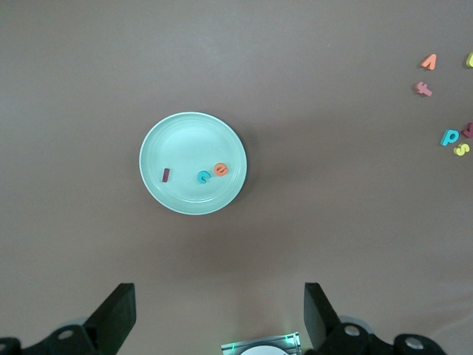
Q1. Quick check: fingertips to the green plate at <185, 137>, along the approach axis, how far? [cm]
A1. 38

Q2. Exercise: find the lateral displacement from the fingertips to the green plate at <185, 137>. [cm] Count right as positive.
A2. -9

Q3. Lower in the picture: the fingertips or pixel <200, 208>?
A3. the fingertips

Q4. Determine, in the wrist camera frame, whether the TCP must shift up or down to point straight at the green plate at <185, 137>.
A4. up

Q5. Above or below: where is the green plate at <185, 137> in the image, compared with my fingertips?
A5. above

